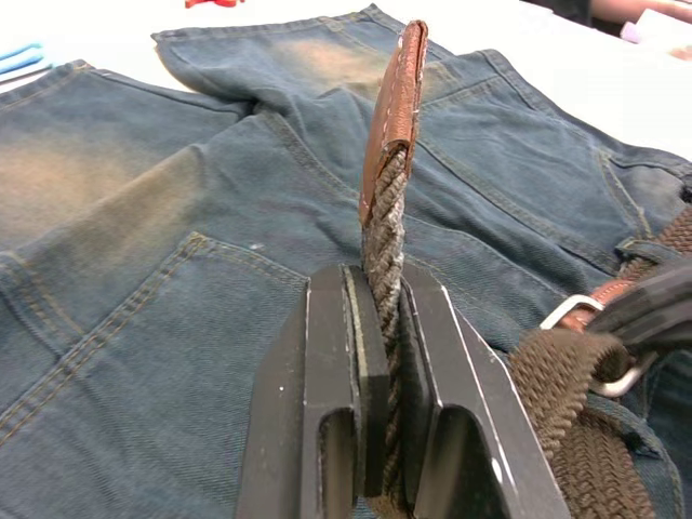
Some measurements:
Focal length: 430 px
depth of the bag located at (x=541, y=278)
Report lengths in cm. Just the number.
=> not in the image
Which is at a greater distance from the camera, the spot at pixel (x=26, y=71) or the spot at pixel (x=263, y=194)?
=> spot at pixel (x=26, y=71)
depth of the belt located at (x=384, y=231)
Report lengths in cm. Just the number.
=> 8
